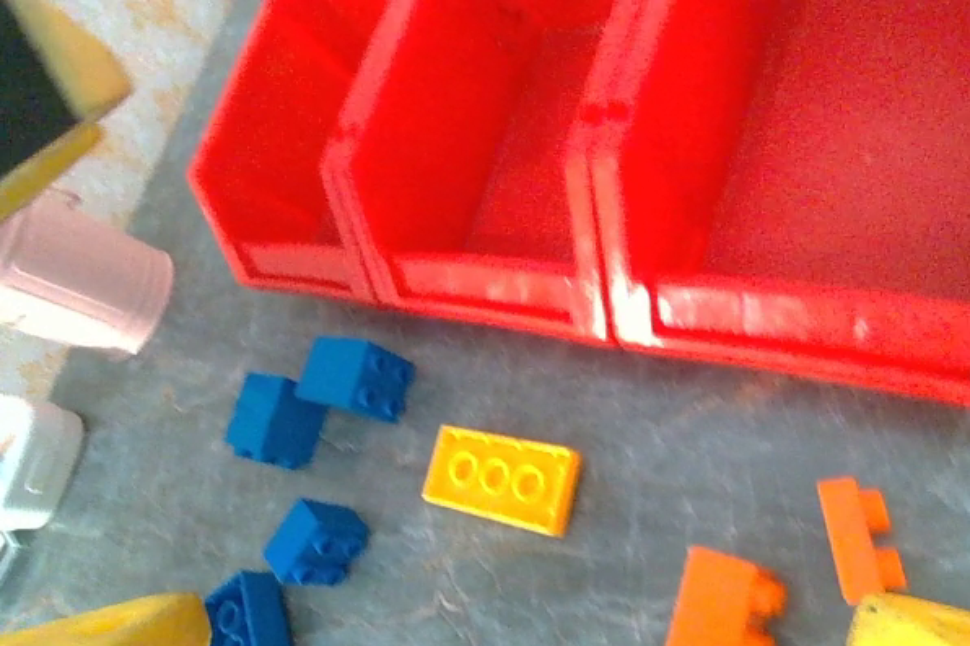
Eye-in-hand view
For it to be horizontally centred in the picture, the orange block @ 718,643 would have to travel to the left.
The way the orange block @ 718,643 must go, vertically in the frame, to land at the yellow brick @ 511,480 is up.
Since the yellow brick @ 511,480 won't move, the orange block @ 718,643 must go to the left in the image to meet it.
